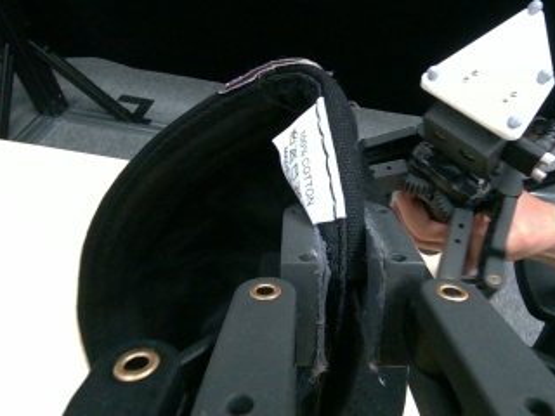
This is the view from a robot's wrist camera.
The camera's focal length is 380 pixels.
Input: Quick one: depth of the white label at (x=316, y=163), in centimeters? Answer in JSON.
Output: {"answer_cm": 10.4}
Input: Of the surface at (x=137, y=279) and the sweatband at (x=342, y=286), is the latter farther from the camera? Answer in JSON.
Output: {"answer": false}
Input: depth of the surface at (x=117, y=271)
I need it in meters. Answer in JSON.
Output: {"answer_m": 0.171}
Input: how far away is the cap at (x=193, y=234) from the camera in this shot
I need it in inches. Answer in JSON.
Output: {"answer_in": 7.3}
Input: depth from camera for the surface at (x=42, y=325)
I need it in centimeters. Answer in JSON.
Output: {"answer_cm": 33.3}
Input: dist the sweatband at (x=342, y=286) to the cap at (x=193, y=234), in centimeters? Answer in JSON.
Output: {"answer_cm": 10.8}
